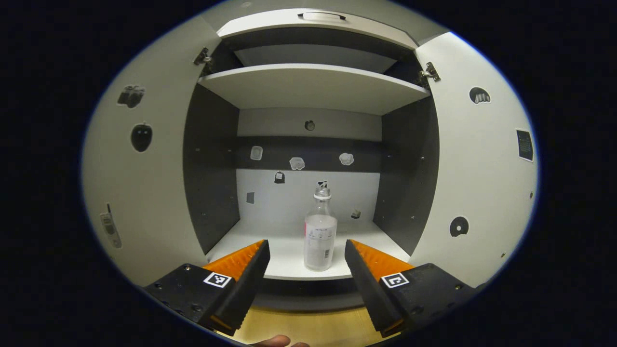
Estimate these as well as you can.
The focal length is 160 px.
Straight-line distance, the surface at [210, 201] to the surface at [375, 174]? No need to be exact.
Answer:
Around 480 mm, point to point.
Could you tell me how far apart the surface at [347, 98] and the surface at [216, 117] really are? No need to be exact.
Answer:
That's roughly 330 mm.
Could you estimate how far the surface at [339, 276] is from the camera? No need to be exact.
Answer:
I'd say 229 mm.
